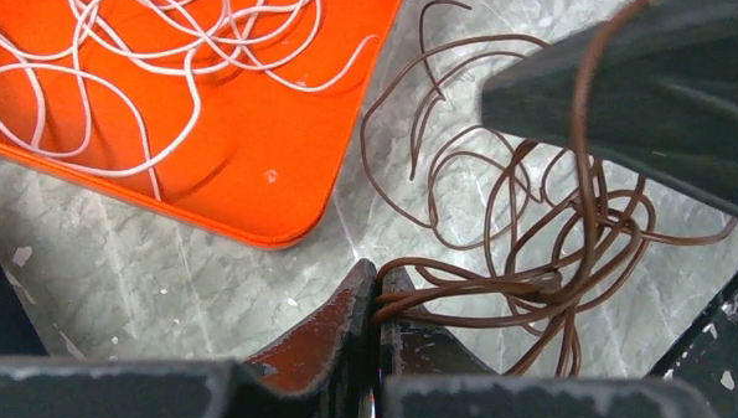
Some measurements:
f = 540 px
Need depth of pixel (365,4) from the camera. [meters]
~0.282 meters.
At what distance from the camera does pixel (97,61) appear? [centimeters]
~25.3 centimeters.
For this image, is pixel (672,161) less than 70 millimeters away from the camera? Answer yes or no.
No.
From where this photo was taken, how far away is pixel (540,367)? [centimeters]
~28.0 centimeters.
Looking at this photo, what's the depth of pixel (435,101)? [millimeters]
~286 millimeters.
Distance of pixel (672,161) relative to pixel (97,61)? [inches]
~9.7 inches.
